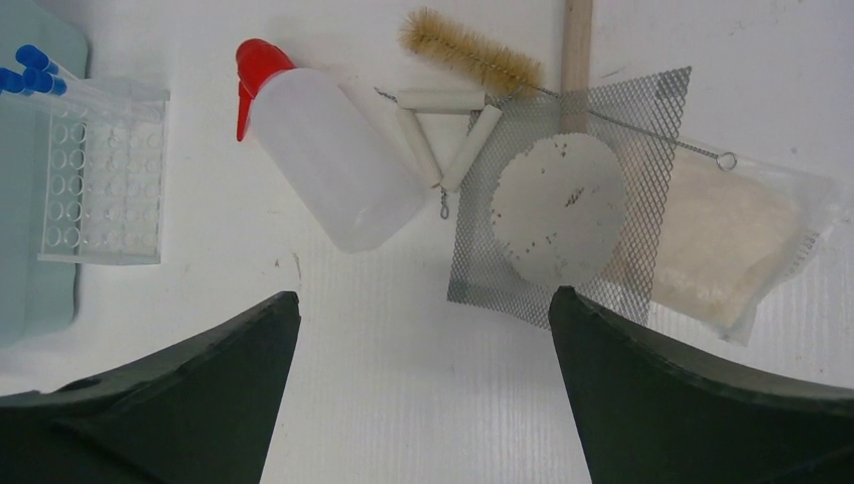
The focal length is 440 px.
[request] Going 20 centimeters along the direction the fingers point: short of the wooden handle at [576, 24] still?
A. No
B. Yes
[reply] A
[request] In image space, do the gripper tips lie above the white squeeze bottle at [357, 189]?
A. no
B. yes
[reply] A
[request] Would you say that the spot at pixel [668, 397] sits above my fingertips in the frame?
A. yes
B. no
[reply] B
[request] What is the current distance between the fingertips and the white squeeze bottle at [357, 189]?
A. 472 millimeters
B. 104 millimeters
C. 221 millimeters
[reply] B
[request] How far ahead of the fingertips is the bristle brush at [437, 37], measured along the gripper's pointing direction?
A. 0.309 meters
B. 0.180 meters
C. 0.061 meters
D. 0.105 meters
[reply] B
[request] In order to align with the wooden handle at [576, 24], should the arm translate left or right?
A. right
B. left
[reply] A
